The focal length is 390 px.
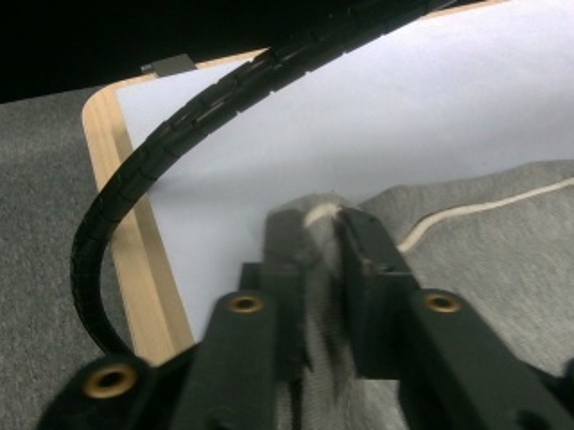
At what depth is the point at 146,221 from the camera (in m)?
0.14

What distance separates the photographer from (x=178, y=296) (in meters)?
0.12

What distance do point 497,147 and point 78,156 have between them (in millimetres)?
1124

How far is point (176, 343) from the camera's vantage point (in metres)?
0.10

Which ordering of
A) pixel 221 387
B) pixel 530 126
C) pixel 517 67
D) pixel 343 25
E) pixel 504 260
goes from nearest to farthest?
1. pixel 221 387
2. pixel 343 25
3. pixel 504 260
4. pixel 530 126
5. pixel 517 67

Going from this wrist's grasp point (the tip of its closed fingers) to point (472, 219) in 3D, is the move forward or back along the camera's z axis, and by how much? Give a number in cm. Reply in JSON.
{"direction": "forward", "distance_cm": 2.4}

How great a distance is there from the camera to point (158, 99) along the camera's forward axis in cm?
17.6

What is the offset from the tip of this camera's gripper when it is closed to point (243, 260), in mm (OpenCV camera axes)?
(-21, 8, 7)

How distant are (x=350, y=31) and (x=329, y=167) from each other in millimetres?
55

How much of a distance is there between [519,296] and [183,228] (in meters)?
0.10

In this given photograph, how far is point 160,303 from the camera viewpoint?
0.12m

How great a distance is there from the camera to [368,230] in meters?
0.09

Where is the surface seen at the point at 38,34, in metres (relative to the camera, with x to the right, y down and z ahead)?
(-0.590, -0.429, 0.913)

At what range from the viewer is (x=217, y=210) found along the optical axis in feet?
0.46

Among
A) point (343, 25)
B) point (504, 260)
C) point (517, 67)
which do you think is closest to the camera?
point (343, 25)

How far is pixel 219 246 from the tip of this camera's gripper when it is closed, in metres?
0.04

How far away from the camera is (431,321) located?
6.4cm

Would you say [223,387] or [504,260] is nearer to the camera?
[223,387]

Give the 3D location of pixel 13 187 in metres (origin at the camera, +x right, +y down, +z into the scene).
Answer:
(-0.707, -0.072, 0.993)

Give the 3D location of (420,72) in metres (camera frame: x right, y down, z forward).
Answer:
(0.066, -0.070, 0.192)

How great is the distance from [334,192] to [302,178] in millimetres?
14

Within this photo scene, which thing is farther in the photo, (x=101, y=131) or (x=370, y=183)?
(x=101, y=131)

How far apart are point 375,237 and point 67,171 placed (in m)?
1.13

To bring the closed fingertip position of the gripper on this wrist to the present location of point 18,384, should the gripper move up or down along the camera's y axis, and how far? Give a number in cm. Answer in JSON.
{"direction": "down", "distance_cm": 31.2}

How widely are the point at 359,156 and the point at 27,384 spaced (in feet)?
2.75

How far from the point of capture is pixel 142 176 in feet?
0.42
